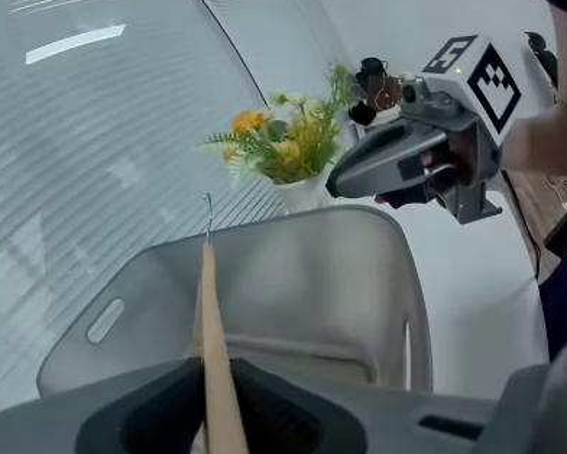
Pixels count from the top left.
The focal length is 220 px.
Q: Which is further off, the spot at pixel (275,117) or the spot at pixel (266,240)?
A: the spot at pixel (275,117)
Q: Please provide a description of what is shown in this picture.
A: A gripper holds a wooden object with a metal hook over a grey plastic bin, while a second hand-held gripper bearing black-and-white markers appears near a vase of yellow and orange flowers.
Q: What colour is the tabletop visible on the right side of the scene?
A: White.
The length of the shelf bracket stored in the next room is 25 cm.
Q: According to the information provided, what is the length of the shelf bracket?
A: 25 cm.
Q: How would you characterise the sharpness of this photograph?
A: The image is somewhat soft and lacks fine detail.
